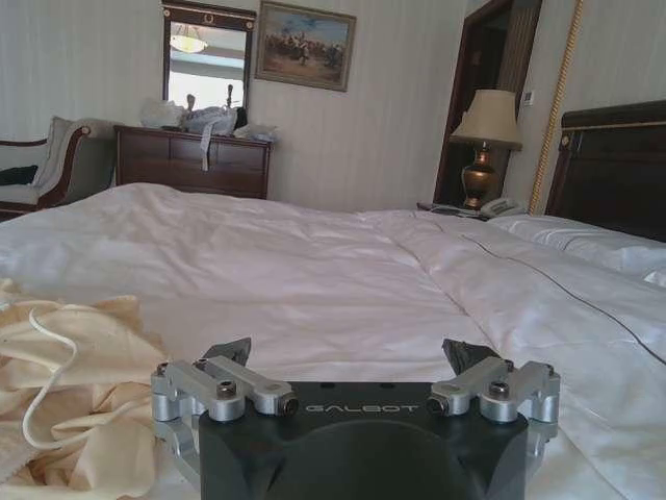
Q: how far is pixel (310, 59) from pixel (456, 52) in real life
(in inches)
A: My estimate is 51.5 inches.
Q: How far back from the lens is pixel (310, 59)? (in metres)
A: Its depth is about 3.502 metres.
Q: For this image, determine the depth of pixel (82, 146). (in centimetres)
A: About 285.2 centimetres from the camera.
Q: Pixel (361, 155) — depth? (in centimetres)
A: Its depth is about 377.0 centimetres.
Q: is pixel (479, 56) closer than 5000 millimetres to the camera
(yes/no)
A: Yes
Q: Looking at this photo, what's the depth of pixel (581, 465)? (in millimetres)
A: Its depth is about 368 millimetres.
